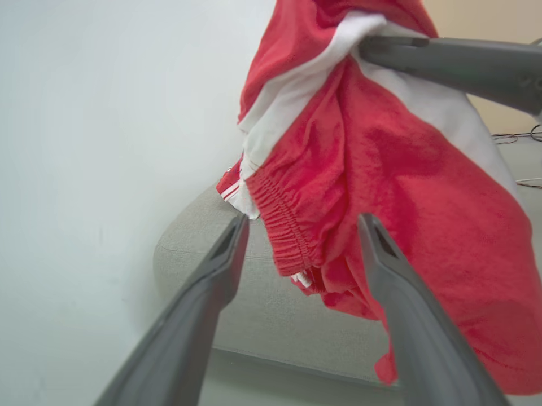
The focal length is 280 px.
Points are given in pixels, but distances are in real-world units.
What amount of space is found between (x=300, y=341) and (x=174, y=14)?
0.78 m

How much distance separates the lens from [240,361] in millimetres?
494

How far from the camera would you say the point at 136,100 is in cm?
60.8

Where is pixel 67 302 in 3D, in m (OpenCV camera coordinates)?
(-0.334, 0.164, 0.469)

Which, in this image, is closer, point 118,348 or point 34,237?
point 34,237

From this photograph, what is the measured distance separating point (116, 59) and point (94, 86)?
80 mm

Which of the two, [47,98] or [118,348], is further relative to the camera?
[118,348]

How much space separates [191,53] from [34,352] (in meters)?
0.71

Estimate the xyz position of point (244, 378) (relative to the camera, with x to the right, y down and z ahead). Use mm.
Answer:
(-55, 361, 552)

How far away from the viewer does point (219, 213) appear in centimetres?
50.2

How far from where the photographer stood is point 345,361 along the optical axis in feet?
1.27

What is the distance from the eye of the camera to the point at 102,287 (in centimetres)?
52.5

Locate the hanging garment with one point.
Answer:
(390, 169)

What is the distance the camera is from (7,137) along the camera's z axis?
16.12 inches

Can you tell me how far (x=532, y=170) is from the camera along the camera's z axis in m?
0.92

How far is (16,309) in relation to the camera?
0.41m

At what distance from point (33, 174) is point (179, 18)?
20.13 inches
